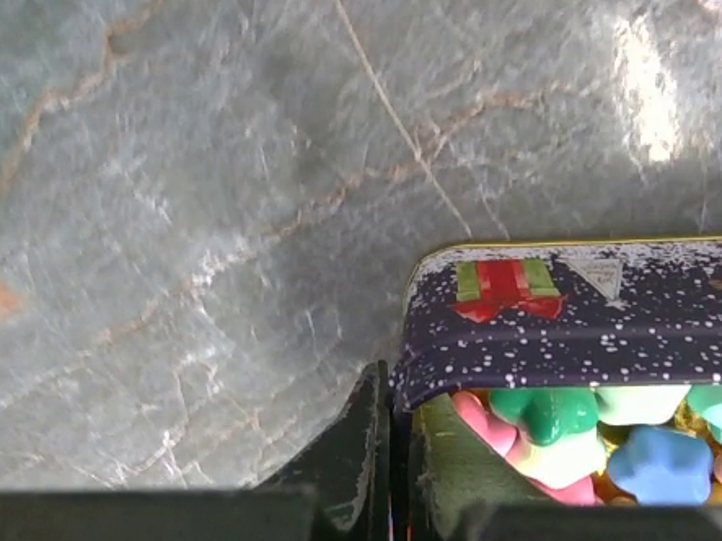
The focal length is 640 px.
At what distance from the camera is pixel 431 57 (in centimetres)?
12.8

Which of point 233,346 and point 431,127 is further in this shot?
point 233,346

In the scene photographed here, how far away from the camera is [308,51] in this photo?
0.129 meters

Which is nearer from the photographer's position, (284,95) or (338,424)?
(338,424)

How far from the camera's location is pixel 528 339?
10.5cm

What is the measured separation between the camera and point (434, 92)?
13.1 centimetres

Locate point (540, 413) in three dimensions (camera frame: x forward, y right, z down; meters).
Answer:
(0.137, 0.040, 0.031)

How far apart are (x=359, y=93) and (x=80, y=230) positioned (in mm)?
70

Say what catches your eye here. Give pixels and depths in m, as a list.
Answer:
- candies [660,447]: 0.140 m

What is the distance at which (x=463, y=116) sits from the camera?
13.3 centimetres

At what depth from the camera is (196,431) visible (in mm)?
169

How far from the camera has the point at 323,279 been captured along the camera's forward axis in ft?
0.490

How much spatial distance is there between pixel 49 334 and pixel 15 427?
0.105 ft

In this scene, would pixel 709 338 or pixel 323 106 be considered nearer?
pixel 709 338

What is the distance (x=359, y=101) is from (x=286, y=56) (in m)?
0.017

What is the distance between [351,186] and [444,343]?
47 mm

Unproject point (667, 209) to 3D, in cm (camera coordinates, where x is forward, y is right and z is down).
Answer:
(13.8, 6.8, -1.4)

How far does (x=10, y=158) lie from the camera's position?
0.142 m
